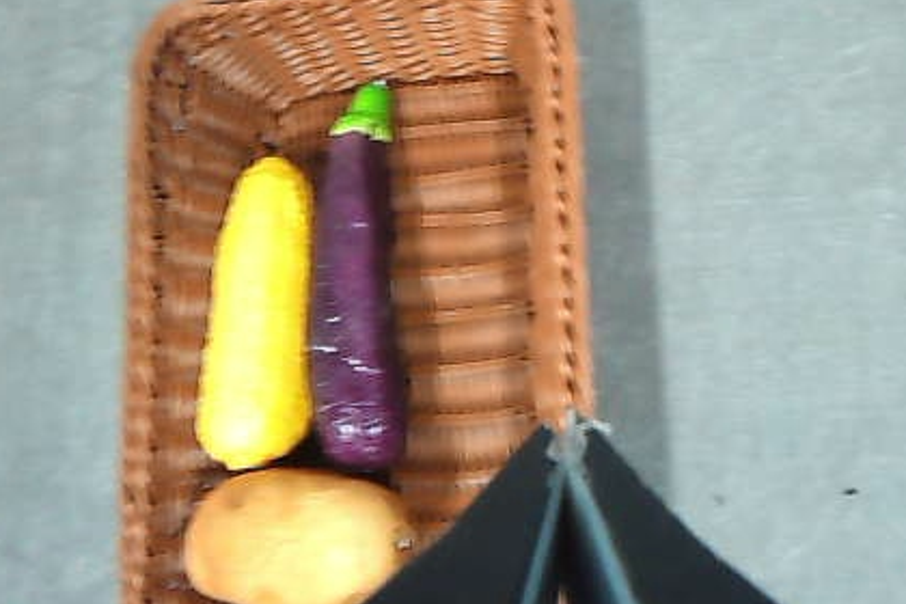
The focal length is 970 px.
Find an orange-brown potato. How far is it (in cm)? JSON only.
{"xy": [298, 538], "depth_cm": 36.2}
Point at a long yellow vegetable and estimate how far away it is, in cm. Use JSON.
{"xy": [259, 311], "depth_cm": 39.8}
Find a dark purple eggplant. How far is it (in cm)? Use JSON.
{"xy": [354, 298], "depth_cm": 39.4}
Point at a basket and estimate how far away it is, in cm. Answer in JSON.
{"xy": [538, 175], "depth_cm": 40.5}
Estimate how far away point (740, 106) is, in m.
0.422
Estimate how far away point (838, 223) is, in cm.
40.7
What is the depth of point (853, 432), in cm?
39.4
